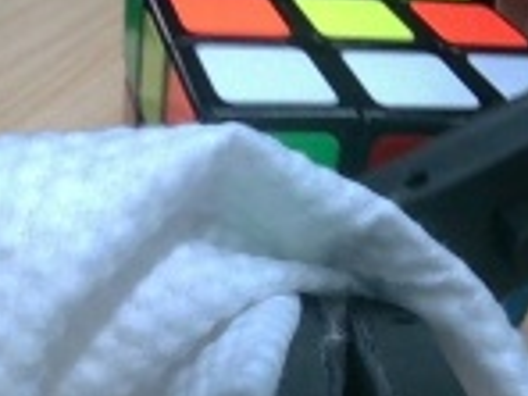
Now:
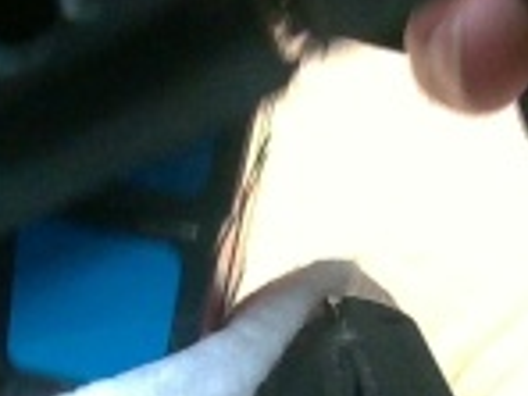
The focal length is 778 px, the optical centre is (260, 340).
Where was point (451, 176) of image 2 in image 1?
hidden
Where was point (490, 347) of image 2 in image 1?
hidden
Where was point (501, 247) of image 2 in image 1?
hidden
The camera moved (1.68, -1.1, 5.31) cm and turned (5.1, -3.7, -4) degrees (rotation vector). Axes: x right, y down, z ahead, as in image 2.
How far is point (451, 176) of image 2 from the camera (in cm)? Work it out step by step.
In image 1: hidden, so can't triangulate
Depth by eye ~ 35.2 cm
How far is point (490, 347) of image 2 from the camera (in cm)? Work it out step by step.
In image 1: hidden, so can't triangulate
Depth by eye ~ 26.7 cm
